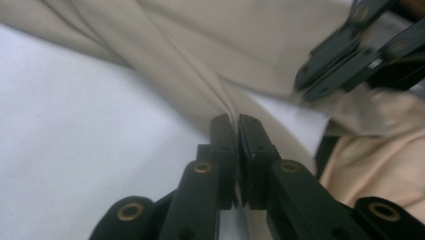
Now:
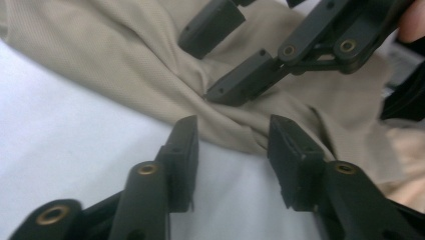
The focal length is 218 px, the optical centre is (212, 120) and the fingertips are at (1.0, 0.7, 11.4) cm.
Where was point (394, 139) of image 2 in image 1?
[380, 102]
